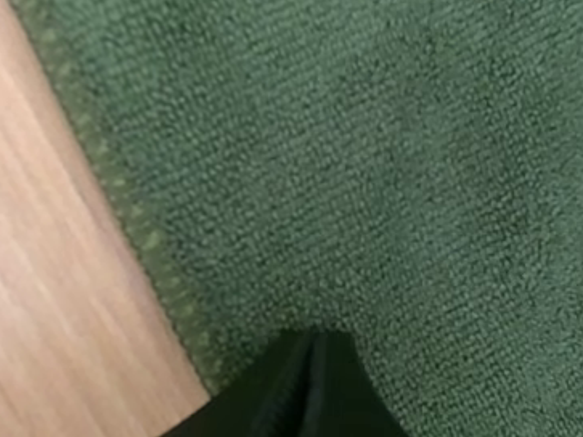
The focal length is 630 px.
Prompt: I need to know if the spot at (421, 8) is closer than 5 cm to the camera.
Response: No

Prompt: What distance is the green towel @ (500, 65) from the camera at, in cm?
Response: 12 cm

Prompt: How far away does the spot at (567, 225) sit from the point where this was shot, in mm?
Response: 130 mm

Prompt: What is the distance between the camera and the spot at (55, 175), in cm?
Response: 10 cm

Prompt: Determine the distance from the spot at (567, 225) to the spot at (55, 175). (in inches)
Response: 4 in

